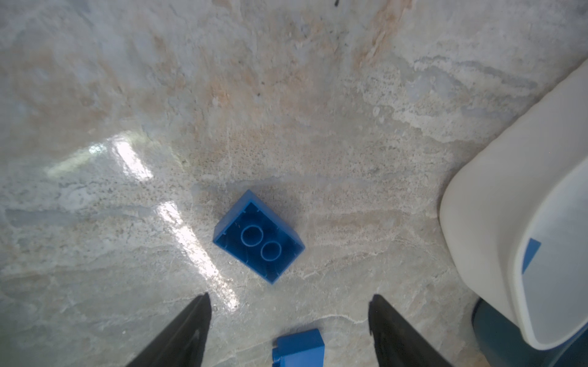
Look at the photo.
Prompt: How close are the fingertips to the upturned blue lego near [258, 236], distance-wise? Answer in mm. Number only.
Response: 44

